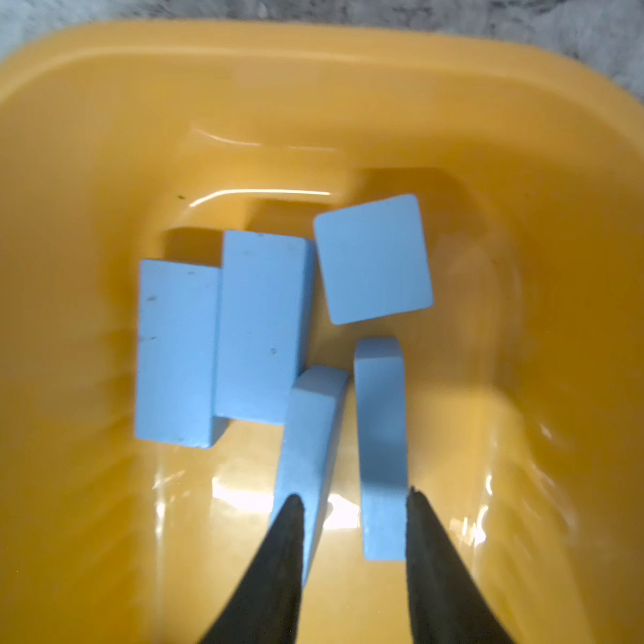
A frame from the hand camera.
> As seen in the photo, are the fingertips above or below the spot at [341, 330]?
Below
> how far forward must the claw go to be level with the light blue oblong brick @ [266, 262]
Approx. 4.9cm
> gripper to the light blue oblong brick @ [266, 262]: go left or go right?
Left
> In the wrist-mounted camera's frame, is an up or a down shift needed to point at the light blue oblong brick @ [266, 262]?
Up
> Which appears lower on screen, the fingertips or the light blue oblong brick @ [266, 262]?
The fingertips
